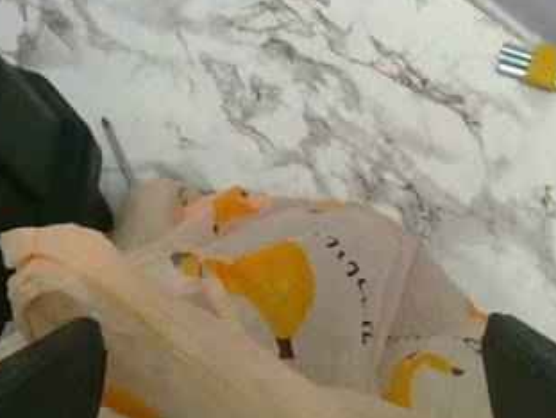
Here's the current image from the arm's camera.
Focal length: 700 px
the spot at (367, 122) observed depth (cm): 48.6
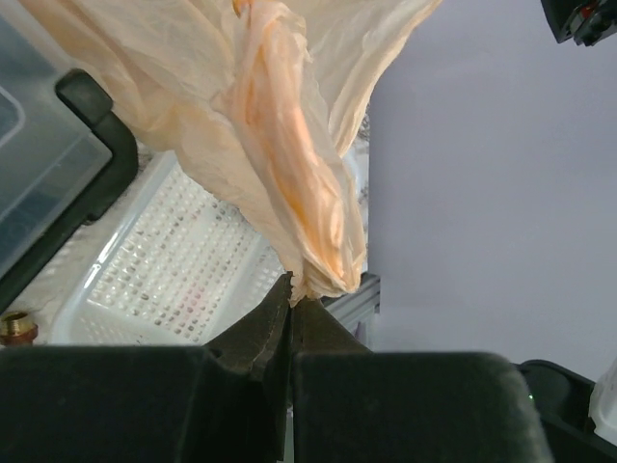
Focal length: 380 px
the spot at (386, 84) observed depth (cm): 72.1
